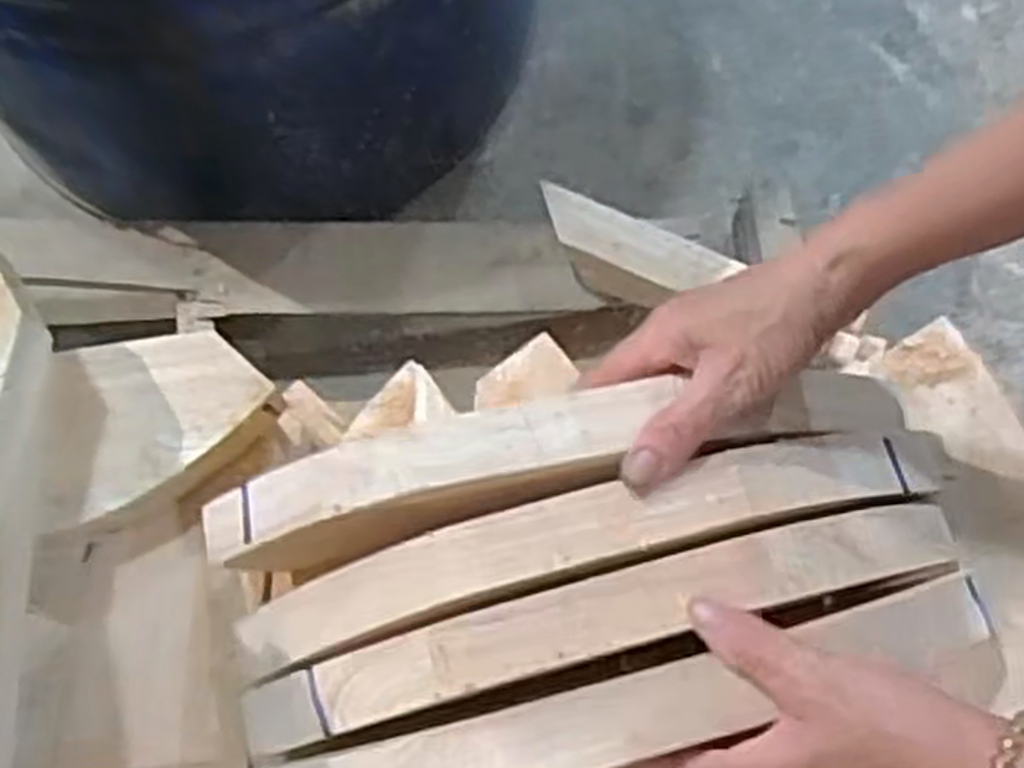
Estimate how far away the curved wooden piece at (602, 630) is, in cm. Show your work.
Opposite edges: (247, 729), (940, 526)
Actual size ≈ 31.5 cm
Apparent size = √((940 − 247)² + (729 − 526)²) = 722 px
Focal length ≈ 1100 px
Distance = focal length × actual size ÷ apparent size = 1100 × 31.5 ÷ 722 = 48.0 cm
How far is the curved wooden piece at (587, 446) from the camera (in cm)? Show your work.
Opposite edges: (206, 544), (872, 380)
Actual size ≈ 31.8 cm
Apparent size = √((872 − 206)² + (544 − 380)²) = 686 px
Distance = focal length × actual size ÷ apparent size = 1100 × 31.8 ÷ 686 = 51.0 cm
